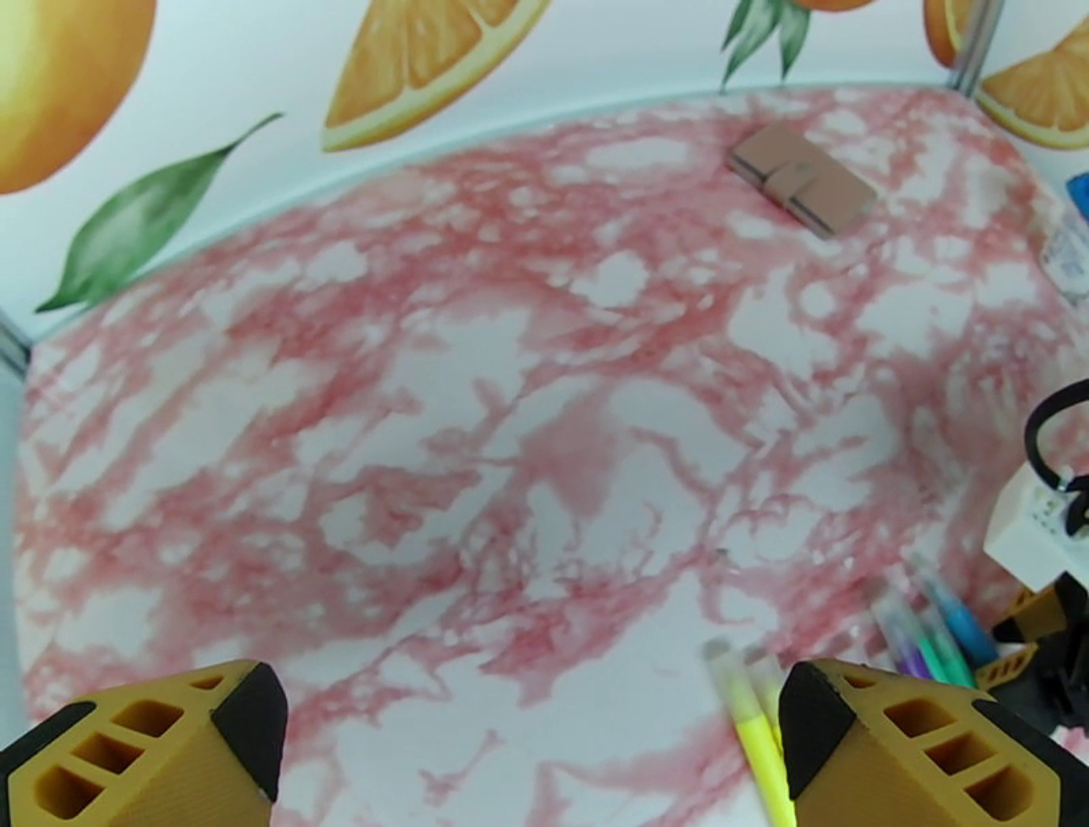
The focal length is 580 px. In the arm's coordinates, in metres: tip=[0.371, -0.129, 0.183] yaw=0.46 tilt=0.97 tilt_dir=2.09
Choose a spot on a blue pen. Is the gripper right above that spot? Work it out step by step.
Blue pen: pixel (978, 644)
Where the gripper would land: (565, 702)
Error right in the image ≈ 0.231 m
Error up in the image ≈ -0.004 m
Image right, in the arm's axes = (cos(yaw), sin(yaw)) = (cos(0.46), sin(0.46)) = (0.896, 0.444)
Image up, in the arm's axes = (-sin(yaw), cos(yaw)) = (-0.444, 0.896)
Move = error right × image right + error up × image up = 0.231 × (0.896, 0.444) + (-0.004) × (-0.444, 0.896) = (0.209, 0.099) m
New position = tip + move = (0.371, -0.129) + (0.209, 0.099) = (0.580, -0.030) m
Distance to move = √(0.209² + 0.099²) = 0.231 m
Lined up (within 0.02 m)? 0.231 ≥ 0.02, so no
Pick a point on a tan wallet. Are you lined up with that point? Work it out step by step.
Tan wallet: pixel (791, 170)
Where the gripper would land: (565, 702)
Error right in the image ≈ 0.178 m
Error up in the image ≈ 0.334 m
Image right, in the arm's axes = (cos(yaw), sin(yaw)) = (cos(0.46), sin(0.46)) = (0.896, 0.444)
Image up, in the arm's axes = (-sin(yaw), cos(yaw)) = (-0.444, 0.896)
Move = error right × image right + error up × image up = 0.178 × (0.896, 0.444) + 0.334 × (-0.444, 0.896) = (0.011, 0.378) m
New position = tip + move = (0.371, -0.129) + (0.011, 0.378) = (0.382, 0.249) m
Distance to move = √(0.011² + 0.378²) = 0.378 m
Lined up (within 0.02 m)? 0.378 ≥ 0.02, so no
